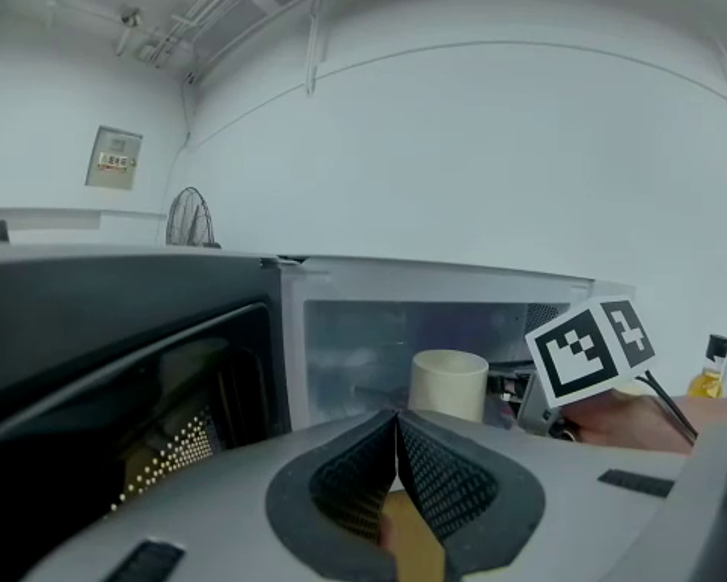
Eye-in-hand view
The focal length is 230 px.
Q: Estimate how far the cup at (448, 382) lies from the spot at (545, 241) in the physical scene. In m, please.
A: around 0.802 m
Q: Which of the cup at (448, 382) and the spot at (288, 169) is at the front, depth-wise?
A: the cup at (448, 382)
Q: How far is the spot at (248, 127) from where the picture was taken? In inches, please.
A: around 53.0 in
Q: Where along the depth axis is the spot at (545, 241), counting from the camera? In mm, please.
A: around 672 mm
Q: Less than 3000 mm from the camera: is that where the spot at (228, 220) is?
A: yes
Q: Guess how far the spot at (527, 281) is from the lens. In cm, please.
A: around 17.6 cm
